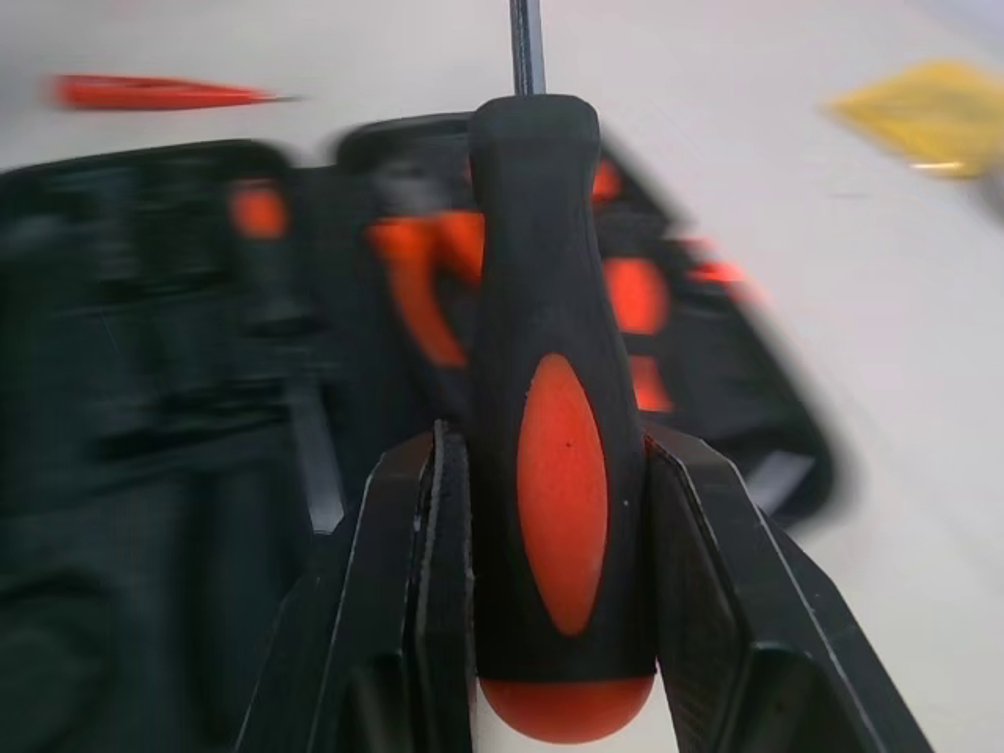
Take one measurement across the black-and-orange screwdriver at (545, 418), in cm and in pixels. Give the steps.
Actual size ≈ 2.2 cm
Edge pixels: (473, 422), (637, 414)
Size in pixels = √((637 - 473)² + (422 - 414)²) = 164 px
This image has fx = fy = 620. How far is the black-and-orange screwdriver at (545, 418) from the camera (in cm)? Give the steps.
Depth = focal length · actual size / size in pixels = 620 · 2.2 / 164 = 8.3 cm
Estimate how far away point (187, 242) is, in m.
0.268
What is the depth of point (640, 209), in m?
0.285
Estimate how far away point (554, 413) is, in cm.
7.8
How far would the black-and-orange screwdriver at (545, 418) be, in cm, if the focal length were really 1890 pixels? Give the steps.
Depth = focal length · actual size / size in pixels = 1890 · 2.2 / 164 = 25.4 cm
